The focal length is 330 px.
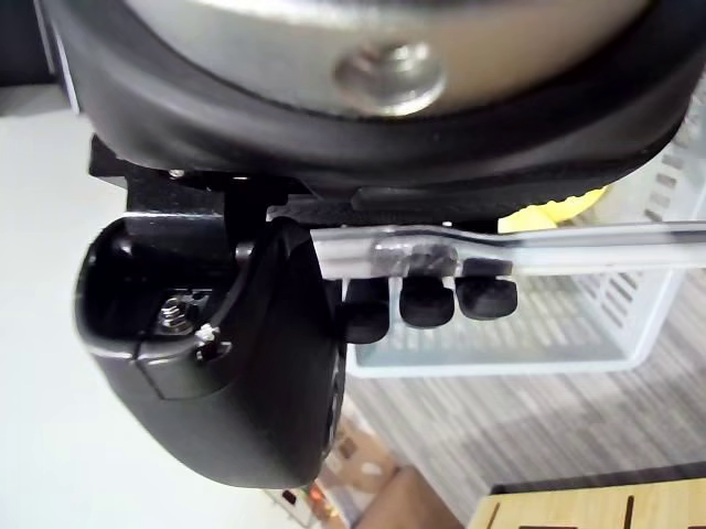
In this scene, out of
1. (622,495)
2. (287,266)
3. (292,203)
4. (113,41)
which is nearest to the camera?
(113,41)

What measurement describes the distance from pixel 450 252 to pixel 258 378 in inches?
2.73

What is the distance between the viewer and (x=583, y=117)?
4.7 cm

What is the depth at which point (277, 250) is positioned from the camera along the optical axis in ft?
0.197

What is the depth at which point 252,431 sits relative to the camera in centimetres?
5.7

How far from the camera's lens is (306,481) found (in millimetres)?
81

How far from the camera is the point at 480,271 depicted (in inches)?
4.24

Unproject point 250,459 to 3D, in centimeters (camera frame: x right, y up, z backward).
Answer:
(-2.0, -3.5, -6.3)

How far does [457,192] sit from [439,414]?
3.427 ft

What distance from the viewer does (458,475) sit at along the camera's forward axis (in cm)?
104.5

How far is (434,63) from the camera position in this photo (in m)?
0.041

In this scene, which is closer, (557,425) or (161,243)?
(161,243)

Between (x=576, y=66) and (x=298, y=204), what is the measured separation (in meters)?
0.064

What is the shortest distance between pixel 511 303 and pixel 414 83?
0.284ft

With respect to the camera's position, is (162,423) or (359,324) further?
(359,324)

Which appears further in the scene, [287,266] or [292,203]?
[292,203]

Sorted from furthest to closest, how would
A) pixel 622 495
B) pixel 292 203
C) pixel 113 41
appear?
pixel 622 495, pixel 292 203, pixel 113 41

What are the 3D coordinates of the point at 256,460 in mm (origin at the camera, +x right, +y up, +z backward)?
(-20, -36, -64)

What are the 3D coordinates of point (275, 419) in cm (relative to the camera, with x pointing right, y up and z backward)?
(-1.6, -2.7, -6.2)

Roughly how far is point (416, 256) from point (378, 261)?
0.012 m

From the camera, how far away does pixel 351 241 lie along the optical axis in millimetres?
99

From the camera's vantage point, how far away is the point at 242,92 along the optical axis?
4.4cm

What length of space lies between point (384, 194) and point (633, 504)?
0.924 m
